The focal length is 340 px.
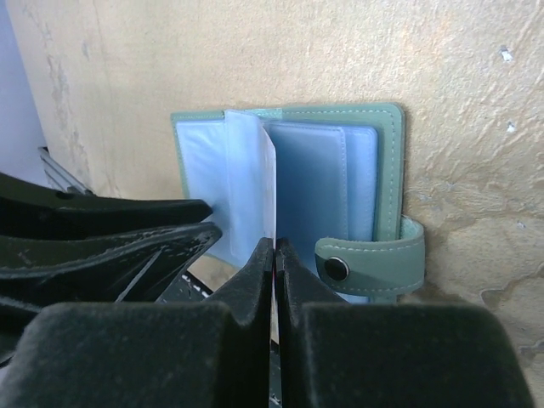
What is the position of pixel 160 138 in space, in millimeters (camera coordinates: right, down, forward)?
(-91, -55, 258)

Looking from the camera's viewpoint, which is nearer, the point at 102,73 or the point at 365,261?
the point at 365,261

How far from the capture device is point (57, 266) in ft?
0.458

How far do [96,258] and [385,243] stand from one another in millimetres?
126

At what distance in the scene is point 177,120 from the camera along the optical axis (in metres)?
0.226

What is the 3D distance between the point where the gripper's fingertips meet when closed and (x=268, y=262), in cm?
3.8

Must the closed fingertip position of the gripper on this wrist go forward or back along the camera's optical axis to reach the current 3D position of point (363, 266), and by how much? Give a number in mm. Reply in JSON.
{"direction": "back", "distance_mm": 31}

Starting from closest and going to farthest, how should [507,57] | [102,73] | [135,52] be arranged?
[507,57] < [135,52] < [102,73]

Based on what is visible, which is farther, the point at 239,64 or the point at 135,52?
the point at 135,52

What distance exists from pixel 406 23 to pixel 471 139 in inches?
1.67

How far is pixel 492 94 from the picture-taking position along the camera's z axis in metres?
0.095

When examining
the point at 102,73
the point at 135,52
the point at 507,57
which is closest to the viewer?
the point at 507,57

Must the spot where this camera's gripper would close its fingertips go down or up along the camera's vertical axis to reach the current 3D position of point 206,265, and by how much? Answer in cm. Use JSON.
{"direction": "down", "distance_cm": 3.0}

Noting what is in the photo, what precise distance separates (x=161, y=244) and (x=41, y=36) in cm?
41.9

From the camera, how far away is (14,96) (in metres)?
0.579

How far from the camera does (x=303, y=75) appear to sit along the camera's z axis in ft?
0.464

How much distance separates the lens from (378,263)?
11.6 cm

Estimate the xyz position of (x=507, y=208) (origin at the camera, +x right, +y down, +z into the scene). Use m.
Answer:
(0.070, 0.000, 0.100)

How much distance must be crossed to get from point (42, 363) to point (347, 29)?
0.130 m

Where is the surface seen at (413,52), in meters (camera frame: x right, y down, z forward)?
(0.044, -0.050, 0.107)

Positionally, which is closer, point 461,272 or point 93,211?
point 461,272

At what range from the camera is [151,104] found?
0.828ft

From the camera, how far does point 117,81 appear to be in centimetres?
28.5

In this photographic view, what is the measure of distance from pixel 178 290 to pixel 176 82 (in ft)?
0.627

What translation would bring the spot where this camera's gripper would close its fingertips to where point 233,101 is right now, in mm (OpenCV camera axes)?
(-23, -74, 31)

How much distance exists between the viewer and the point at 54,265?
0.458 ft

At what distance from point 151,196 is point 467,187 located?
267 mm
